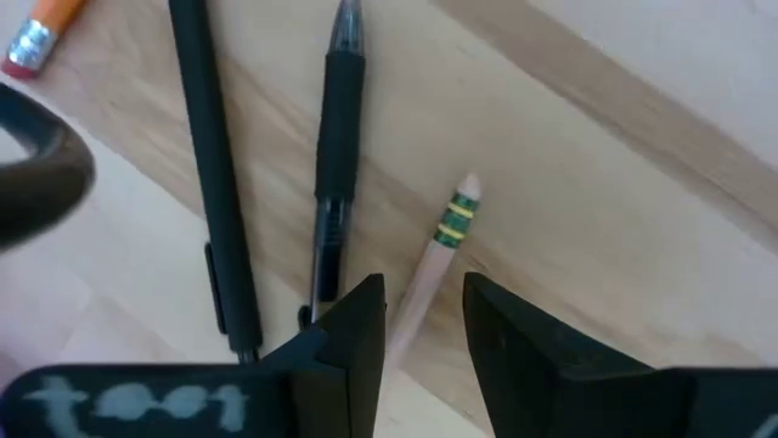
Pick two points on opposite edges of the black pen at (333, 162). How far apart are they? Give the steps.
Physical size ≈ 1.2 cm
Edge pixels: (316, 161), (357, 165)
Apparent size = √((357 − 316)² + (165 − 161)²) = 41 px
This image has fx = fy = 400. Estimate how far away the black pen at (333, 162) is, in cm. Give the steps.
Depth = focal length × physical size / apparent size = 400 × 1.2 / 41 = 11.7 cm
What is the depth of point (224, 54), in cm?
11.4
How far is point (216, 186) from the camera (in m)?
0.115
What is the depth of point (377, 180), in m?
0.113
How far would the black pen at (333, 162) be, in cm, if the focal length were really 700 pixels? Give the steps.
Depth = focal length × physical size / apparent size = 700 × 1.2 / 41 = 20.5 cm
